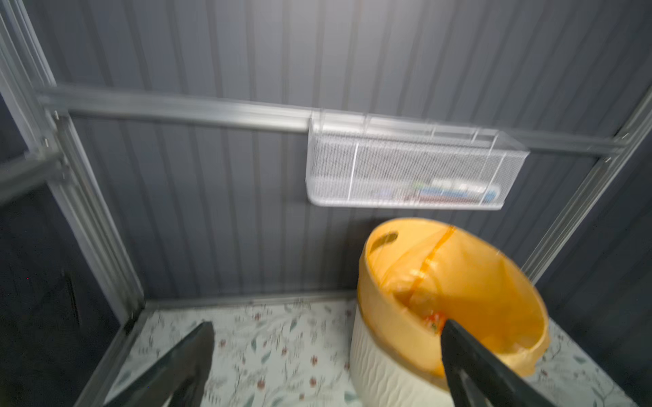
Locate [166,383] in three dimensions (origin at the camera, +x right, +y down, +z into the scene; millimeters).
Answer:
(-47, 50, 67)

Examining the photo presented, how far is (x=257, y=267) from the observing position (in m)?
0.612

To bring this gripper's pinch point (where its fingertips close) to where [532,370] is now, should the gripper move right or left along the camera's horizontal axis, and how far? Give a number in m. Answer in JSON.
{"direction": "right", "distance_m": 0.244}

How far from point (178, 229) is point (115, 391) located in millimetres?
299

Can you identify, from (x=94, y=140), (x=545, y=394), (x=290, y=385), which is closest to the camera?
(x=94, y=140)

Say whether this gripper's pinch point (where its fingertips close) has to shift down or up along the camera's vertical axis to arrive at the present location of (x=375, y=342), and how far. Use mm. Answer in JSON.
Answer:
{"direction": "down", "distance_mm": 146}

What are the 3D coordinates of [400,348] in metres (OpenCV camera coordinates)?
(0.099, 0.182, 0.308)

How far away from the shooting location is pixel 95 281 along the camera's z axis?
49.3 centimetres

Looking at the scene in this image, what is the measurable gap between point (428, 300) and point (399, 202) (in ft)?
0.824

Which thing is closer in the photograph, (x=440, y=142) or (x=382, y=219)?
(x=440, y=142)

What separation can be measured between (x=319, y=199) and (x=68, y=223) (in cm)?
47.0

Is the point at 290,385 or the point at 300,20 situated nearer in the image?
the point at 300,20

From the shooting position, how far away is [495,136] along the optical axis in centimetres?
47.9

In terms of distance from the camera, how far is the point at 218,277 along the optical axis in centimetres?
61.0

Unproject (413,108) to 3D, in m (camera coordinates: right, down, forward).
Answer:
(0.174, -0.177, 0.459)

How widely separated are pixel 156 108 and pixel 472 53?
0.564 metres

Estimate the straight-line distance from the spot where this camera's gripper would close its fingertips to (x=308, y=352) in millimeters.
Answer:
512

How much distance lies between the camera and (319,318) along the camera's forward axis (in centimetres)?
59.5

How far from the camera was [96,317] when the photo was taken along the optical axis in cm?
49.8

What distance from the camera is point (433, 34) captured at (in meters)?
0.398

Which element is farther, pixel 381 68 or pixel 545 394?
pixel 545 394

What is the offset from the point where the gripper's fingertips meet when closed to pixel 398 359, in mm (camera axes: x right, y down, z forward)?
(101, 152, 223)

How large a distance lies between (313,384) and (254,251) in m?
0.303

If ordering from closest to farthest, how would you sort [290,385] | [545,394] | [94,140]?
[94,140] < [290,385] < [545,394]

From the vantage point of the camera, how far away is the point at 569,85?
48.2 cm

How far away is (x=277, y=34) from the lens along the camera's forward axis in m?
0.368

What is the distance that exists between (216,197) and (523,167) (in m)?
0.740
